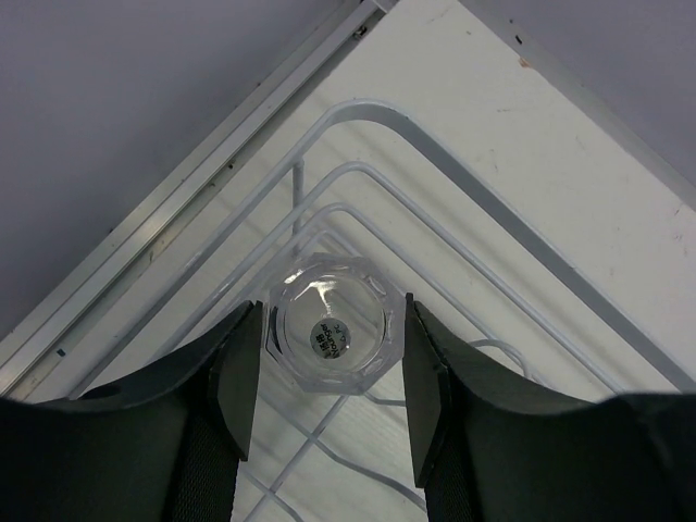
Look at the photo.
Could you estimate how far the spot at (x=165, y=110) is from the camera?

Around 22.0 cm

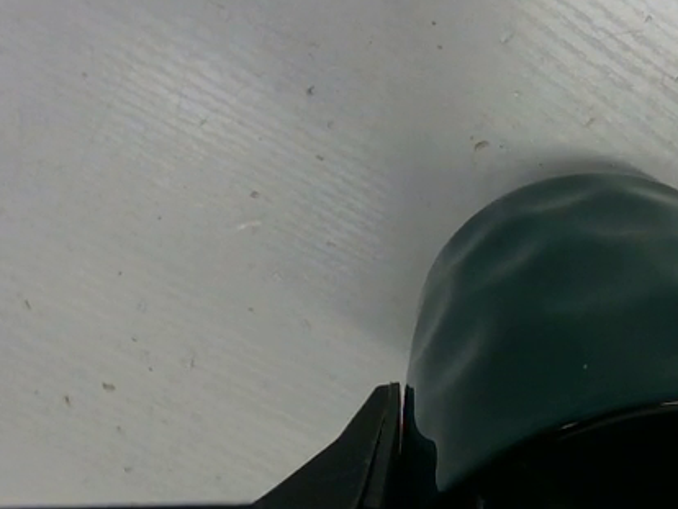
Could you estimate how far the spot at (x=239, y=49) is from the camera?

Around 16.0 cm

